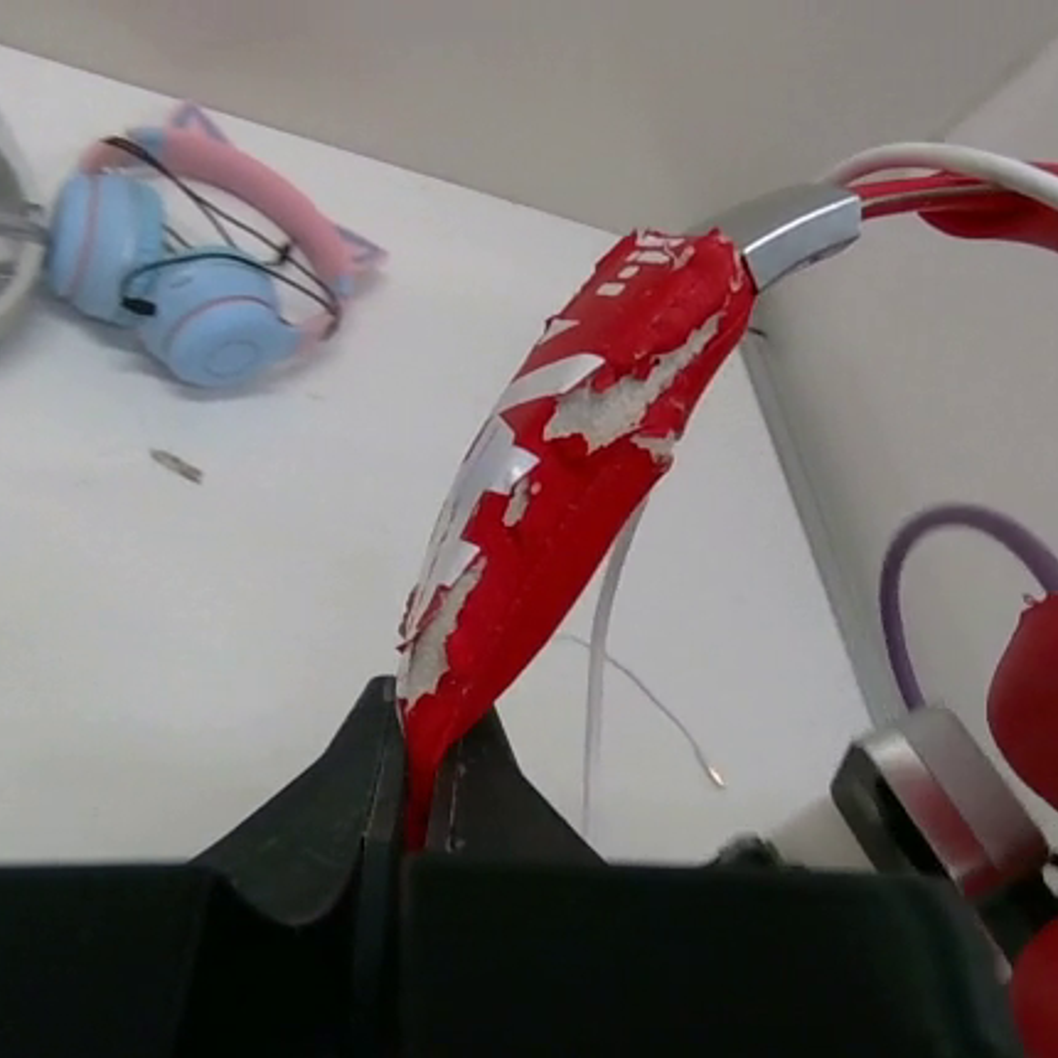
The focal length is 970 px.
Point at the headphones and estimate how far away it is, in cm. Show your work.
Position in the image: (202, 306)
Edge pixels: (79, 168), (323, 339)
Span in pixels = √((323 − 79)² + (339 − 168)²) = 298 px
Real span ≈ 16.4 cm
Distance from the camera = focal length × real span / span in pixels = 970 × 16.4 / 298 = 53.4 cm
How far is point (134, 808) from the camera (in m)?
0.470
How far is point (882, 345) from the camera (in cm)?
90.5
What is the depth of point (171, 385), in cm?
58.2
